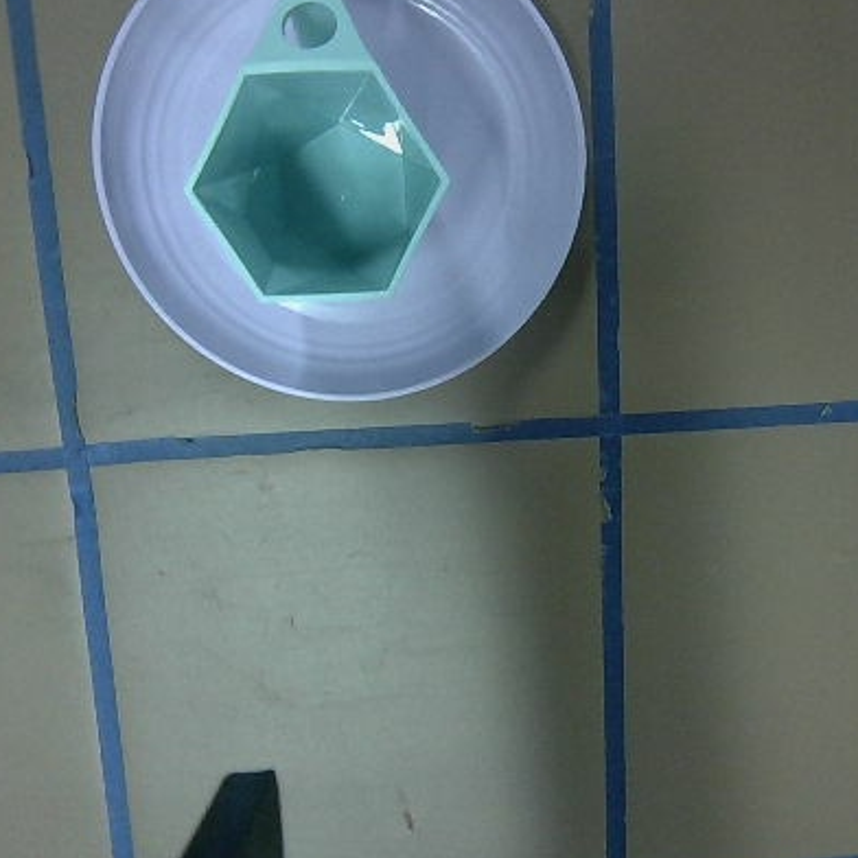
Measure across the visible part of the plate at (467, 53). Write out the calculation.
Physical size ≈ 20.2 cm
Edge pixels: (93, 152), (585, 152)
Size in pixels = 585 - 93 = 492 px
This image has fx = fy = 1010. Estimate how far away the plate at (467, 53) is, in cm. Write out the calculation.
Distance from the camera = focal length · physical size / size in pixels = 1010 · 20.2 / 492 = 41.5 cm
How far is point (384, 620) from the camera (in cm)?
48.4
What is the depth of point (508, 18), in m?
0.42
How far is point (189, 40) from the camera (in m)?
0.42
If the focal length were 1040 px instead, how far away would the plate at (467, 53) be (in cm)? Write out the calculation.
Distance from the camera = focal length · physical size / size in pixels = 1040 · 20.2 / 492 = 42.7 cm
